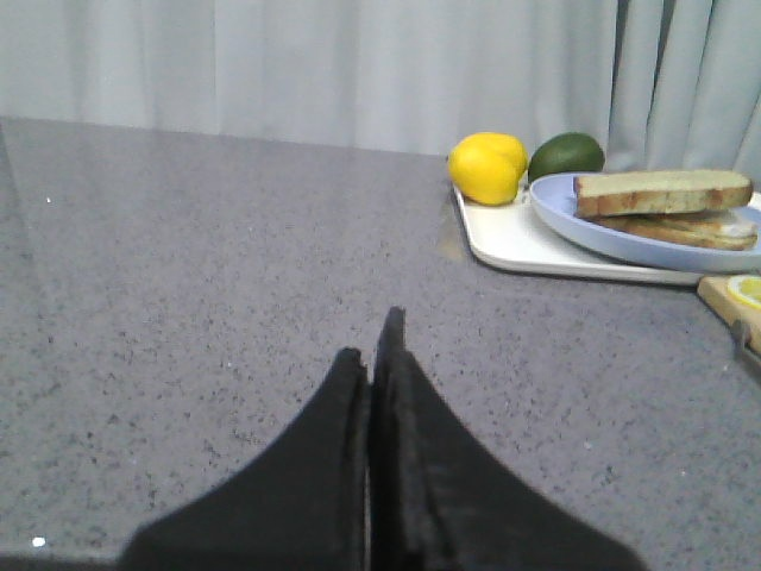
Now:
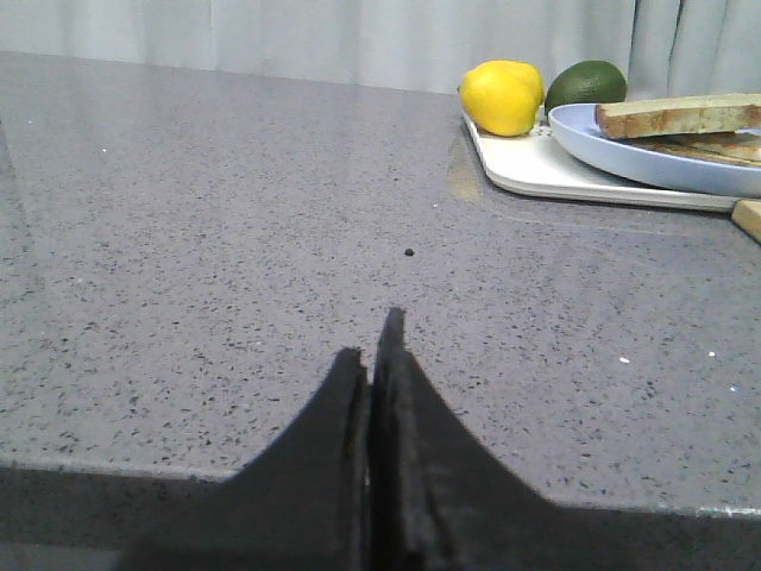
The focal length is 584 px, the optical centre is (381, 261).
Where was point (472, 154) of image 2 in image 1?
[459, 225]
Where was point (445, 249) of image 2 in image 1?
[431, 330]
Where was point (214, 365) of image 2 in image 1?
[222, 457]
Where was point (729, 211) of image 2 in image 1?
[695, 285]
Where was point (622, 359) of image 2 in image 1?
[586, 444]
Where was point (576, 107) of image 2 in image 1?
[556, 179]
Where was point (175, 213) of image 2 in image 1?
[185, 297]
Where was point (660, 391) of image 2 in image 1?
[617, 477]
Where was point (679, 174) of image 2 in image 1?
[647, 252]
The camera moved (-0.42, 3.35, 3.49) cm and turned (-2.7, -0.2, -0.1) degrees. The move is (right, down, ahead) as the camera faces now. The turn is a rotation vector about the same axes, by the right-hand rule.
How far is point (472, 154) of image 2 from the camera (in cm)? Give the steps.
Same point in image 1: (459, 225)
Lens distortion: small
Without the rotation = (459, 225) rotated by (2.7, 0.2, 0.1) degrees = (461, 197)
Shift in y = 197 − 154 = 43 px
Pixels from centre = 197 − 261 = -64 px
Depth = (focal length × move down − pixels from centre × move ahead) / shift = (584 × 3.35 − (-64) × 3.49) / 43 = (1956.4 − (-223.36)) / 43 = 2179.76 / 43 = 50.7 cm
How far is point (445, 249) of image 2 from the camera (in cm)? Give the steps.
Same point in image 1: (431, 330)
Lens distortion: small
Without the rotation = (431, 330) rotated by (2.7, 0.2, 0.1) degrees = (433, 302)
Shift in y = 302 − 249 = 53 px
Pixels from centre = 302 − 261 = 41 px
Depth = (focal length × move down − pixels from centre × move ahead) / shift = (584 × 3.35 − 41 × 3.49) / 53 = (1956.4 − 143.09) / 53 = 1813.31 / 53 = 34.2 cm
